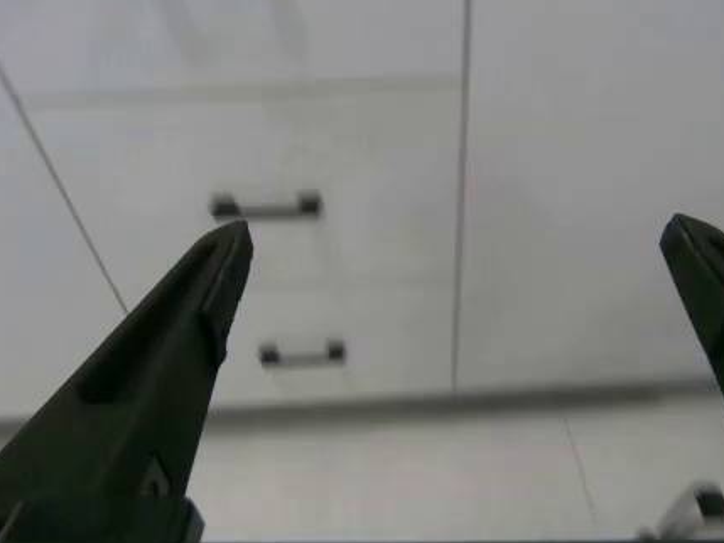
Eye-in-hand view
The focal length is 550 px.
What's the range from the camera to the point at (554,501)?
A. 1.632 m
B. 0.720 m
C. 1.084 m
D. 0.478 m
B. 0.720 m
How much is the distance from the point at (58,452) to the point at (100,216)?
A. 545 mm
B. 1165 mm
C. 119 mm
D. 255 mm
A. 545 mm
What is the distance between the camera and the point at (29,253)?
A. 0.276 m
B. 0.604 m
B. 0.604 m
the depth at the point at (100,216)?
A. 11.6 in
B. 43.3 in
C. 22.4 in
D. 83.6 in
C. 22.4 in
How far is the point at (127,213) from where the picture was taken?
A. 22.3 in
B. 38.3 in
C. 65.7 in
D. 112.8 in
A. 22.3 in
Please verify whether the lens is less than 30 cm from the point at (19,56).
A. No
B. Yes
A. No
